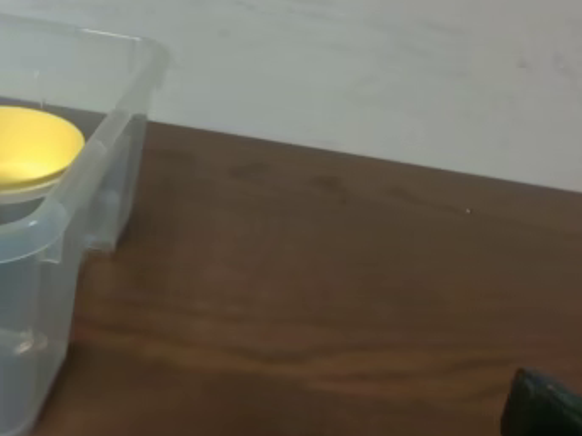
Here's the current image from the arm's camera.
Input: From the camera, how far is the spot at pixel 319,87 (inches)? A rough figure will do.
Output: Approximately 23 inches.
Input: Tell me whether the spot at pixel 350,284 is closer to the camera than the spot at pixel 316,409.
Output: No
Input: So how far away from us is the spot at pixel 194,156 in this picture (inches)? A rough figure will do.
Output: Looks like 21 inches.
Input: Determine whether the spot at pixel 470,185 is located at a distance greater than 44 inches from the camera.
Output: No
